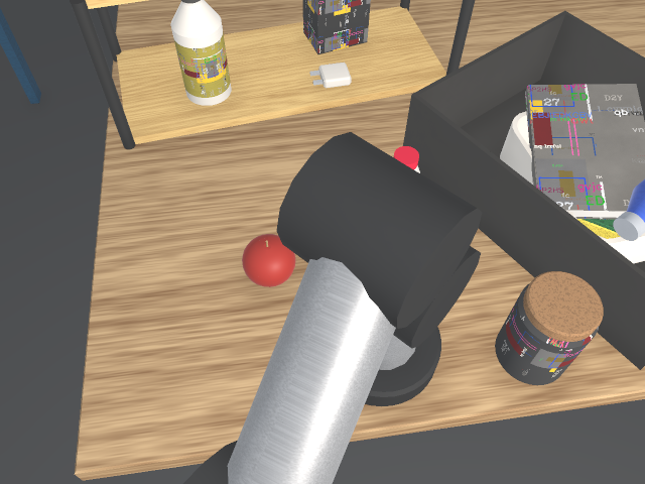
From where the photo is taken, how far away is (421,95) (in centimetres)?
74.9

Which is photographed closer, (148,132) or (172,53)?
(148,132)

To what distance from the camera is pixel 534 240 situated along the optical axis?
0.694 metres

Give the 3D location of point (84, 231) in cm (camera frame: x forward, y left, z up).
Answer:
(188.1, 76.0, 3.4)

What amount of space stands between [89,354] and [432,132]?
1.604 feet

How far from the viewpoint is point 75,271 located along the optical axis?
1793 mm

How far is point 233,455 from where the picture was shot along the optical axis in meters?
0.431

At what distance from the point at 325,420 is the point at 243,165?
19.66 inches

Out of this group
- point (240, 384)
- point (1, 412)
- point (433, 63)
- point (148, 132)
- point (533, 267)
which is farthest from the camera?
point (1, 412)

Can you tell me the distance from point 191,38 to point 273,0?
333mm

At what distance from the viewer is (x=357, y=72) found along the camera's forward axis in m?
0.933

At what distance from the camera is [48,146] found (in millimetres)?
2096

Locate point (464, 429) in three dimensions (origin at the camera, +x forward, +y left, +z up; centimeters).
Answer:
(152.6, -36.6, -48.3)

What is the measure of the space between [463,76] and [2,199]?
1713 mm

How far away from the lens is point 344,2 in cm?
89.8

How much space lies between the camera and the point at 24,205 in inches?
76.42

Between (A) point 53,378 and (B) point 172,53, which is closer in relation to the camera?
(B) point 172,53

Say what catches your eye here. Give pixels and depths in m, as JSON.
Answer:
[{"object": "charger", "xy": [333, 75], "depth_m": 0.904}, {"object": "book", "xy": [587, 145], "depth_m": 0.739}, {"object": "jar", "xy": [548, 327], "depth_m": 0.556}]
